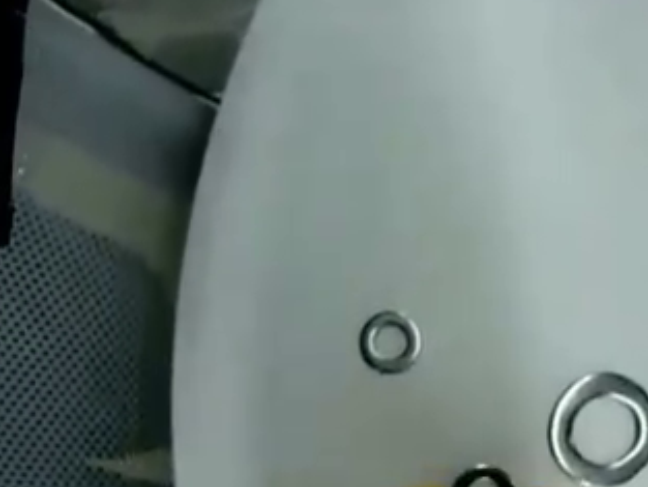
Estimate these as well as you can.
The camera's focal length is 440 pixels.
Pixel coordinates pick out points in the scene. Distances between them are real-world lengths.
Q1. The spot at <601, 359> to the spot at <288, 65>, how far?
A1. 18.3 centimeters.

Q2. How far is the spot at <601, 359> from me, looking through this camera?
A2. 11.0 centimeters.

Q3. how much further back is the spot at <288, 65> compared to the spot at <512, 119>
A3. 4.8 centimeters.

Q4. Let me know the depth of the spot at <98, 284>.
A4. 16.3 centimeters.

